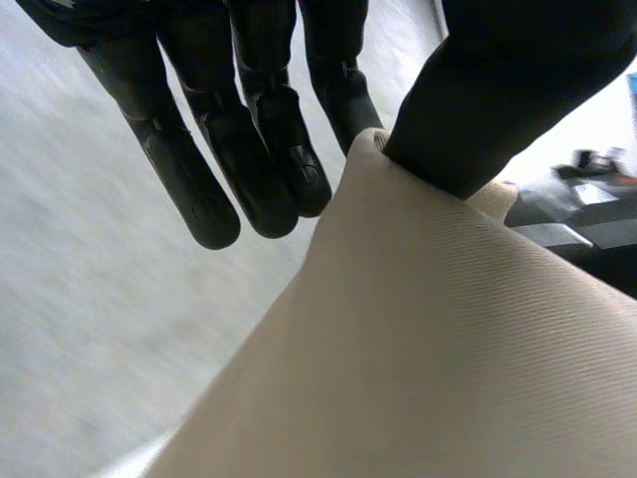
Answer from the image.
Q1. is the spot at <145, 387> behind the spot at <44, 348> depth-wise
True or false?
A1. true

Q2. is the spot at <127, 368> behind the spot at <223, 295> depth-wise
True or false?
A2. false

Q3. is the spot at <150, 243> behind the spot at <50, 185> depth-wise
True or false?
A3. true

